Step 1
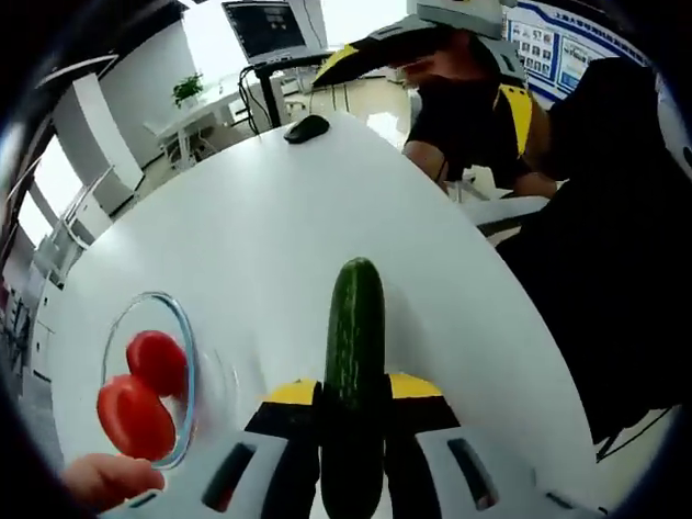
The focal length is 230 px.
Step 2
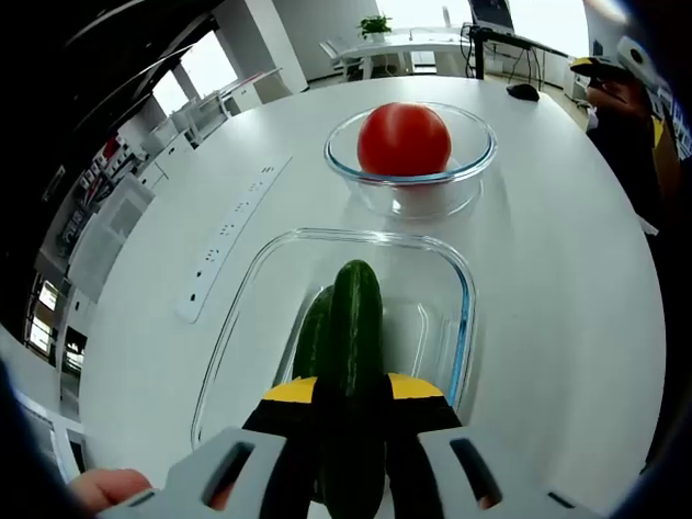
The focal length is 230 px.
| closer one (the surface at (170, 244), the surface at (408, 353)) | The surface at (408, 353). |
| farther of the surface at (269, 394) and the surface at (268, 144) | The surface at (268, 144). |
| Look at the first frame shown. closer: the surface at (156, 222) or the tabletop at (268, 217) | The tabletop at (268, 217). |
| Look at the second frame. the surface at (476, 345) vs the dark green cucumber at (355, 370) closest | The dark green cucumber at (355, 370). |
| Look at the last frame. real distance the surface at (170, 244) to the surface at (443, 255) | 45.4 centimetres. |
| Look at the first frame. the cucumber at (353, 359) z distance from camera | 10.3 centimetres. |
